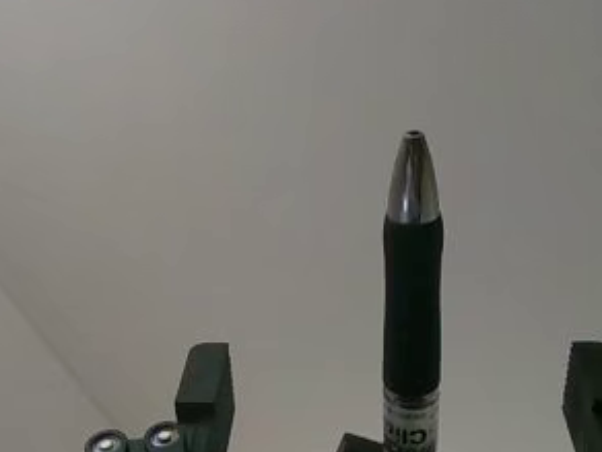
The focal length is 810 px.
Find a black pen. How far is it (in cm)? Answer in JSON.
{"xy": [415, 228], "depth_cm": 15.0}
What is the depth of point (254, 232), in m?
0.601
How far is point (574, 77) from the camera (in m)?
0.394
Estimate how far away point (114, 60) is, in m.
0.581
